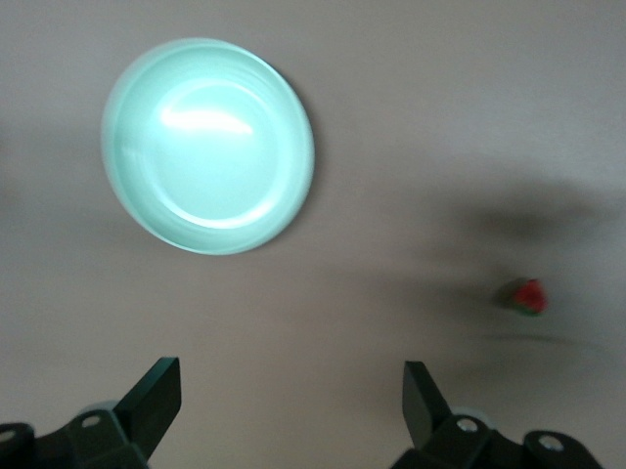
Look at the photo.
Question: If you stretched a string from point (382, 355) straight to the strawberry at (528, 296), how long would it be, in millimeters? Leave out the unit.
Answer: 165

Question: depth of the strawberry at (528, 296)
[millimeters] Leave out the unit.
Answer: 389

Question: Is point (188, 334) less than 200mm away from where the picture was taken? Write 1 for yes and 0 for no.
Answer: 0

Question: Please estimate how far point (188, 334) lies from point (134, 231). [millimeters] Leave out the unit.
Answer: 131

